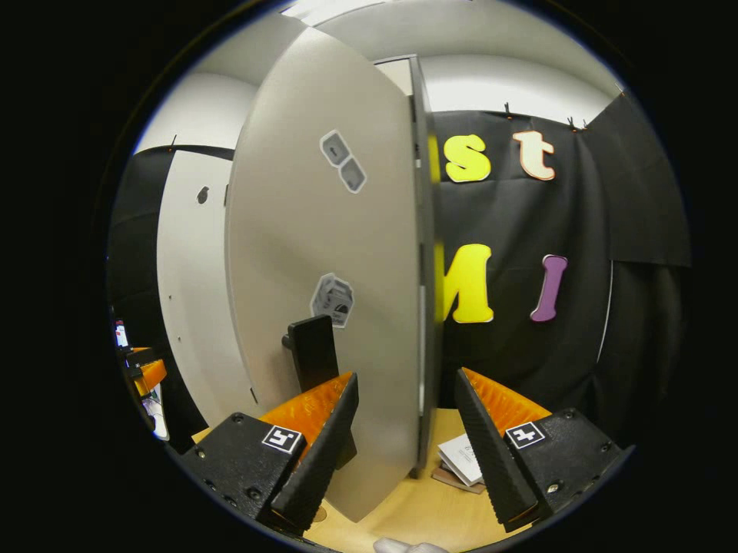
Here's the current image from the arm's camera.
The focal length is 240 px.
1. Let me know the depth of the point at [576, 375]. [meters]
0.592 m
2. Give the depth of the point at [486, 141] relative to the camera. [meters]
0.679 m
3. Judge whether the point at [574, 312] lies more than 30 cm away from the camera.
Yes
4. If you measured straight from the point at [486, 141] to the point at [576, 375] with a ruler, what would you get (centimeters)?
121.6 cm
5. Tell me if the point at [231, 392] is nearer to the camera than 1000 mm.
Yes
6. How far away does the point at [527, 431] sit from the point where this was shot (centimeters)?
5.2 cm
